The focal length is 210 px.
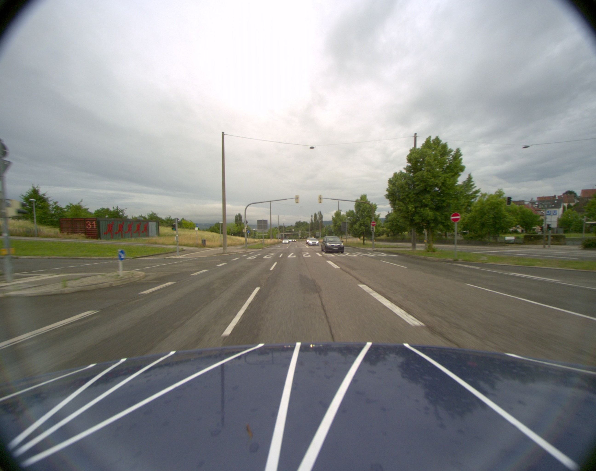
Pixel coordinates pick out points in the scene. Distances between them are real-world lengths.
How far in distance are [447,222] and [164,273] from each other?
765 inches

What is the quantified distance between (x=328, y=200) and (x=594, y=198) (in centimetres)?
2647

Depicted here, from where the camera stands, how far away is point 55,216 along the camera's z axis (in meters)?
32.2

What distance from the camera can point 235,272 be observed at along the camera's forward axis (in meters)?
10.4

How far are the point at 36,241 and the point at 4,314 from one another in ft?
74.9

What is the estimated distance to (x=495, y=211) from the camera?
110ft

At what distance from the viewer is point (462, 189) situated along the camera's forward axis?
610 inches

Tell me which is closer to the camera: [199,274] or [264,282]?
[264,282]

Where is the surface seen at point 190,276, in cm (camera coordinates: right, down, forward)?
(-487, 174, 942)

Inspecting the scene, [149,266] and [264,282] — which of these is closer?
[264,282]

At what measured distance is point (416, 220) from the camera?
1646 cm

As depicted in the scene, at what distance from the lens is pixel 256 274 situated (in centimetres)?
969

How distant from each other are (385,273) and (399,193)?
10.2 meters

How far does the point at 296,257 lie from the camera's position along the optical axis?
52.0ft

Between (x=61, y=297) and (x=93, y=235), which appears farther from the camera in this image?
(x=93, y=235)

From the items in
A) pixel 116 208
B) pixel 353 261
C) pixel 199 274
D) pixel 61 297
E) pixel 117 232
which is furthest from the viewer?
pixel 116 208

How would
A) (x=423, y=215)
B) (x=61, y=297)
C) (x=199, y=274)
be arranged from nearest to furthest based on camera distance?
(x=61, y=297) → (x=199, y=274) → (x=423, y=215)

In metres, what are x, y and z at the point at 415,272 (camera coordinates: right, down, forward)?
(5.12, 1.53, 9.23)

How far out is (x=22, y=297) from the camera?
5.83 m

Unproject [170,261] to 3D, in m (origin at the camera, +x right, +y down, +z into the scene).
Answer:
(-9.39, 1.71, 15.30)

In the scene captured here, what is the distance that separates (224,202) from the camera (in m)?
20.7

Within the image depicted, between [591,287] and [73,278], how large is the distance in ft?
60.5

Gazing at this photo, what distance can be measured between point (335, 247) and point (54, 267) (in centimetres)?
1866
